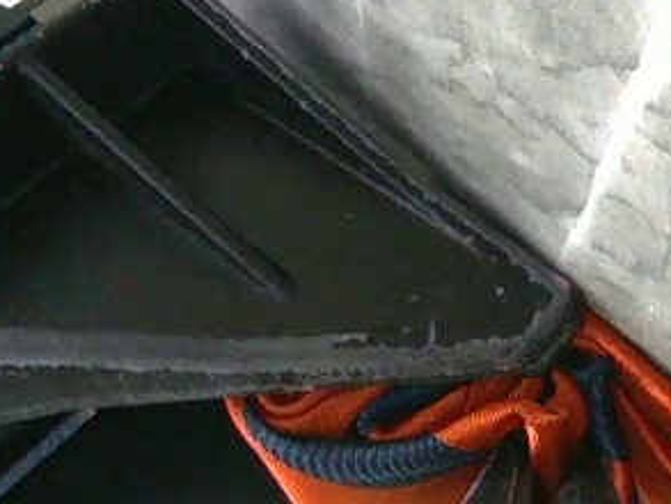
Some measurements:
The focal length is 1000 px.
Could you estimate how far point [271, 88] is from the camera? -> It's roughly 14.9 centimeters from the lens.
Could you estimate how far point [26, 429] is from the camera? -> It's roughly 19.6 centimeters from the lens.
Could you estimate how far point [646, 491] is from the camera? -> It's roughly 12.7 centimeters from the lens.
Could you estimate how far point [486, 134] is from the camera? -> It's roughly 12.1 centimeters from the lens.
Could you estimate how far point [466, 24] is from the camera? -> It's roughly 10.7 centimeters from the lens.
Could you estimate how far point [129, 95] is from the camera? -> It's roughly 15.9 centimeters from the lens.
